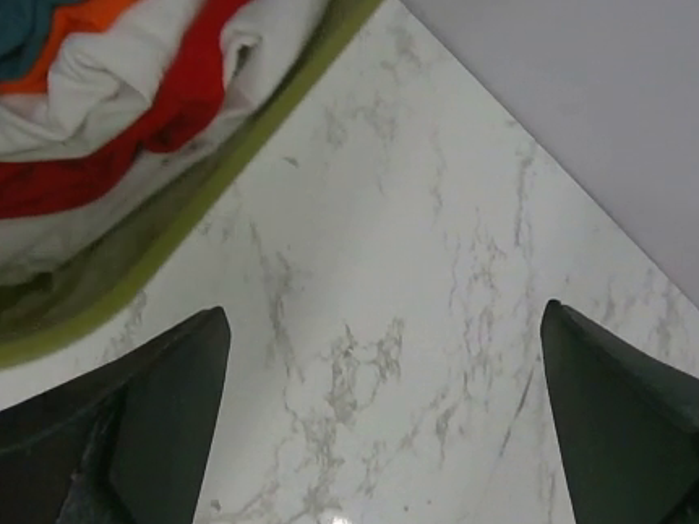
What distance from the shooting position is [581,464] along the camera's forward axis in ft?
0.39

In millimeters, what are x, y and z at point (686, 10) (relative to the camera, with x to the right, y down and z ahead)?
(219, -163, 391)

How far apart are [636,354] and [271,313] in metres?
0.36

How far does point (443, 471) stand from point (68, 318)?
0.37m

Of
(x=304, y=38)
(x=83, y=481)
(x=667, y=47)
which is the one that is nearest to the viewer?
(x=83, y=481)

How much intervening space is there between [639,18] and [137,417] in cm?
43.5

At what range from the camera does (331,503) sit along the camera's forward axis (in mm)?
466

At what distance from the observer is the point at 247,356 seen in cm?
43.7

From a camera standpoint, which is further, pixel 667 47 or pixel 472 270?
pixel 472 270

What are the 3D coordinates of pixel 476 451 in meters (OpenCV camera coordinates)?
(0.108, 0.161, 0.537)

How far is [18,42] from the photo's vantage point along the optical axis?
0.25 metres

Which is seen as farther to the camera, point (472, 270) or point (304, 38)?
point (472, 270)

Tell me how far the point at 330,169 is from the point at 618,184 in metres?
0.29

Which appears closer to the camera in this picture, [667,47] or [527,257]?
[667,47]

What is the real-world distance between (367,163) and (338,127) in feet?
0.12

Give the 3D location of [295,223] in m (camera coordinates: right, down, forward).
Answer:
(-0.038, -0.028, 0.458)

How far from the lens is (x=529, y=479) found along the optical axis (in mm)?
570

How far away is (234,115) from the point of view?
0.884 ft

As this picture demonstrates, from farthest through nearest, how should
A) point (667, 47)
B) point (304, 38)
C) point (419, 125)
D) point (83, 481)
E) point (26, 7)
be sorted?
point (419, 125) → point (667, 47) → point (304, 38) → point (26, 7) → point (83, 481)

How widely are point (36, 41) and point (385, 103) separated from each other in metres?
0.29

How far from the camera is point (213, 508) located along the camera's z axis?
422 mm

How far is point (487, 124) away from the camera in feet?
1.82

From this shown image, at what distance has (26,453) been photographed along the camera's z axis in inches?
2.86
